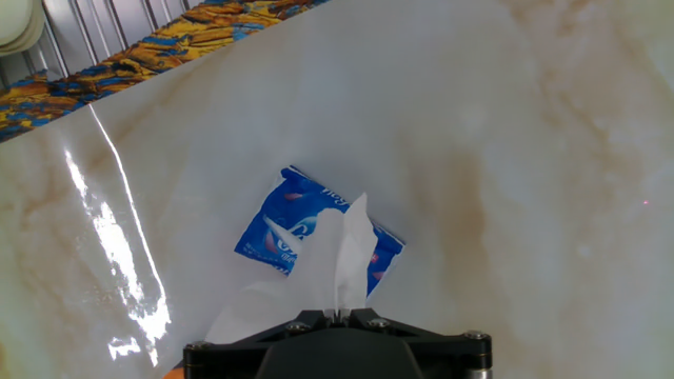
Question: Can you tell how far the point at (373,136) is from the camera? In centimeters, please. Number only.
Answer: 45.9

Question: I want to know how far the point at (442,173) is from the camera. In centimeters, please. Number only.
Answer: 45.2

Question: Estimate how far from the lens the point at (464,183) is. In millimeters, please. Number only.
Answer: 449

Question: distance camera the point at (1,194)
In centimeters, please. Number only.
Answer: 56.8

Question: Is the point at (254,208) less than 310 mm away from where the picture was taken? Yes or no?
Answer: No.

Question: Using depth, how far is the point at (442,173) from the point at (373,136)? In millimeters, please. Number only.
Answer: 75

